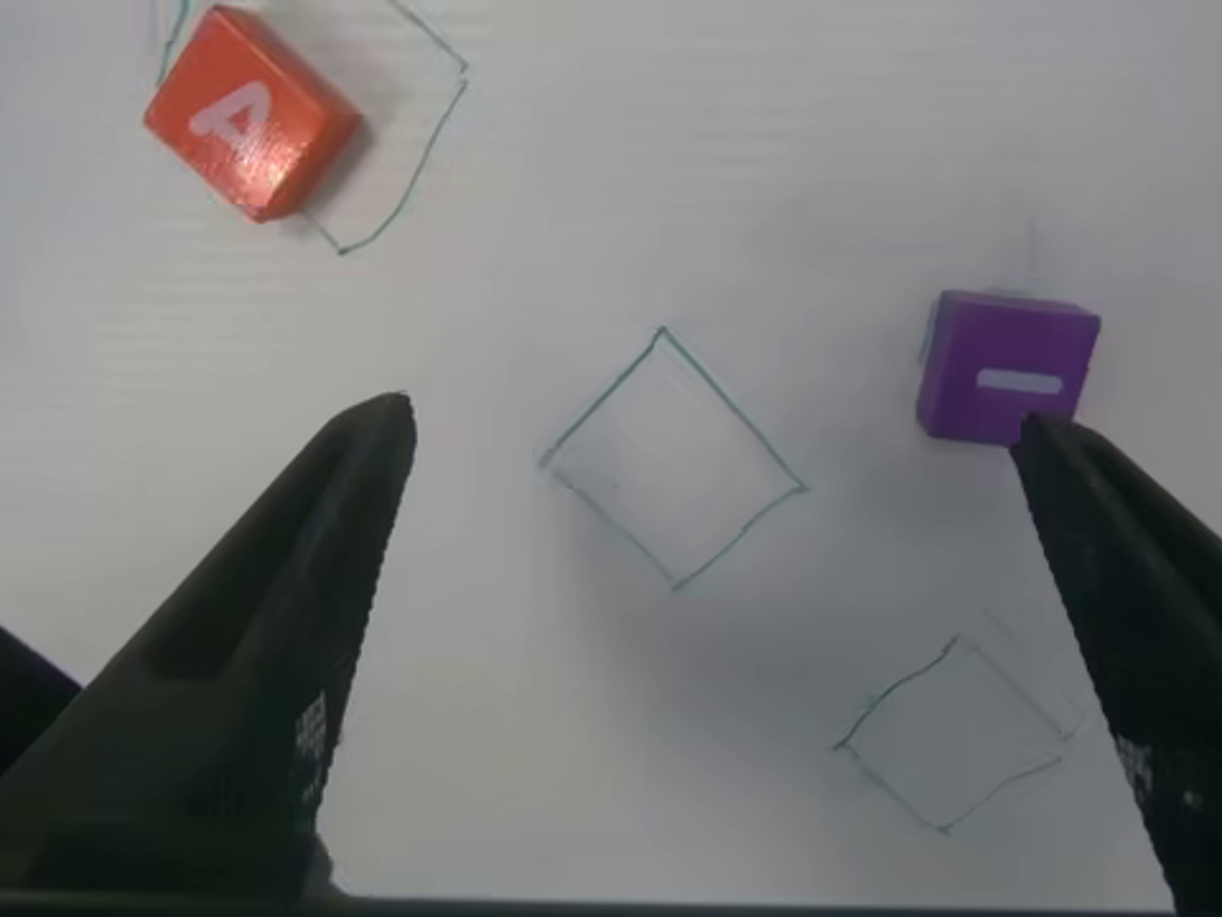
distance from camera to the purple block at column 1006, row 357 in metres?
Maybe 0.170 m.
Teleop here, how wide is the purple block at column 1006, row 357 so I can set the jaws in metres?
Somewhere near 0.031 m.
